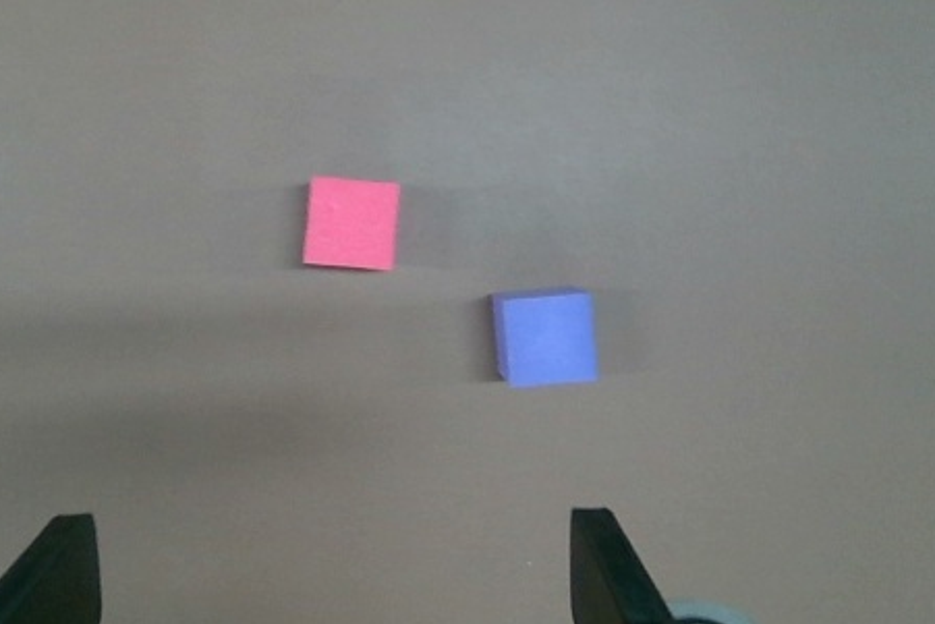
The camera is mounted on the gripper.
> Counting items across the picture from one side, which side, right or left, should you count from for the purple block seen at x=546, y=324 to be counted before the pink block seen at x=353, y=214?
right
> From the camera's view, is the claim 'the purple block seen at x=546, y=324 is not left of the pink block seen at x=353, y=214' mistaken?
no
